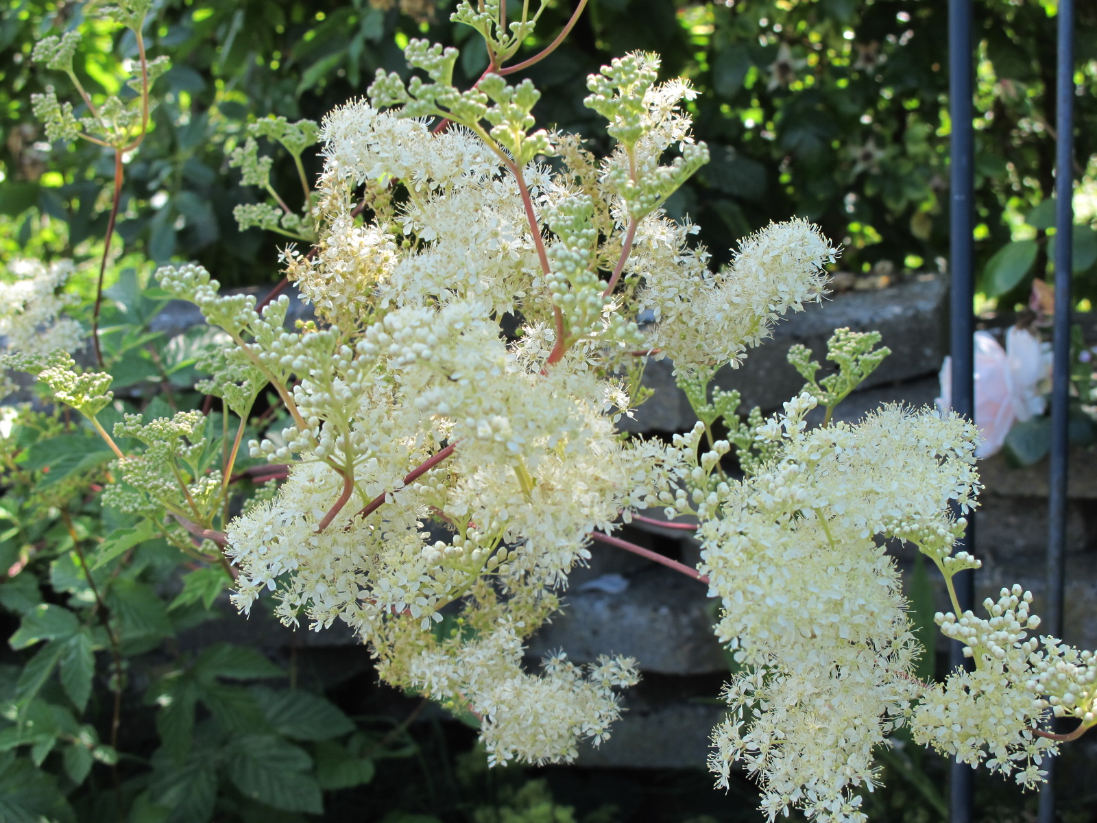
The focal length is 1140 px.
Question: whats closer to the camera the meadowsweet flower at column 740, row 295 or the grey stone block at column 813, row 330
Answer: The meadowsweet flower

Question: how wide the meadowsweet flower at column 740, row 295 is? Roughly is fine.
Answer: 0.03 m

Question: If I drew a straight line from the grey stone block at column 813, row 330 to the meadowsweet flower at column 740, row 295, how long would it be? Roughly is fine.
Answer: 0.29 m

